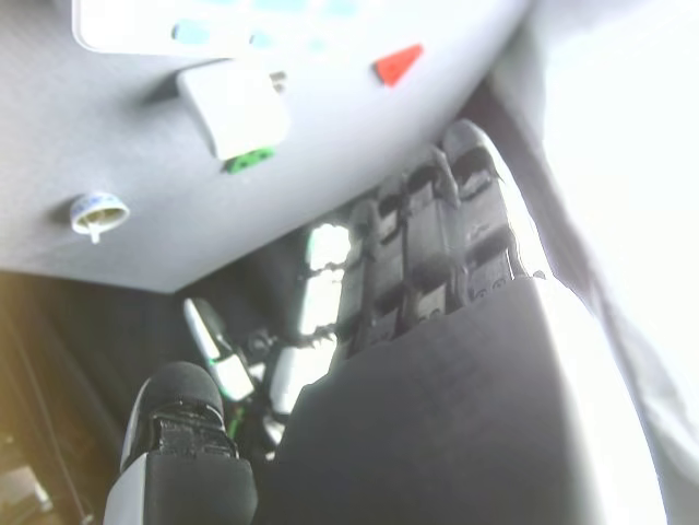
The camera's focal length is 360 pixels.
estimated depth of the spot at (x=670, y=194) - 476 millimeters
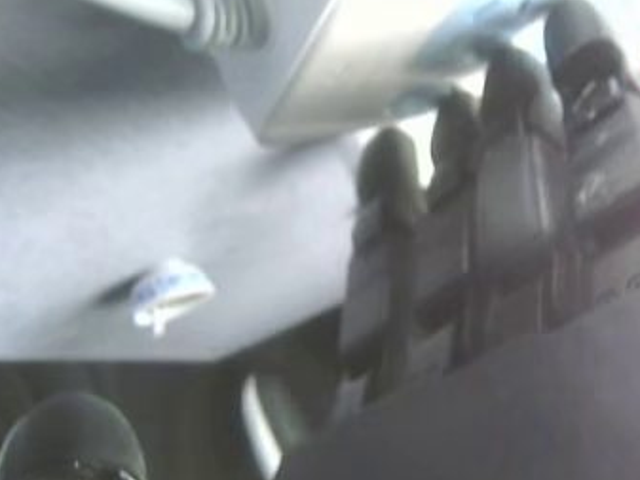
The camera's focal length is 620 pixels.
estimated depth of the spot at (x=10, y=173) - 199 millimeters
